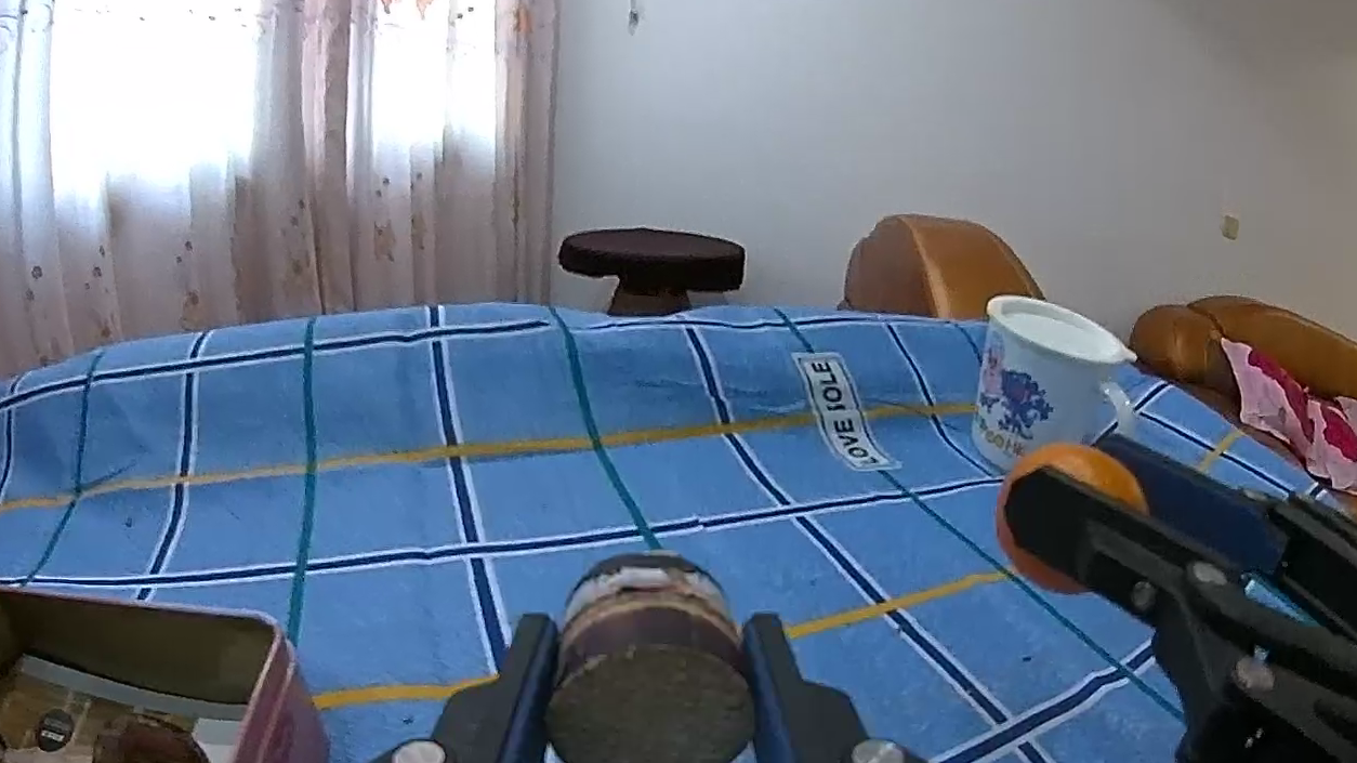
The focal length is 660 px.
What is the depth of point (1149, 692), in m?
0.200
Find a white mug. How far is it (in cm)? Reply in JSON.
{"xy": [1049, 364], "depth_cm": 33.3}
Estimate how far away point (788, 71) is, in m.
2.070
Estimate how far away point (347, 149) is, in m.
1.284
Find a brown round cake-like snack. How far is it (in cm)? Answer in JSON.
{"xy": [653, 700], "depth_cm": 9.6}
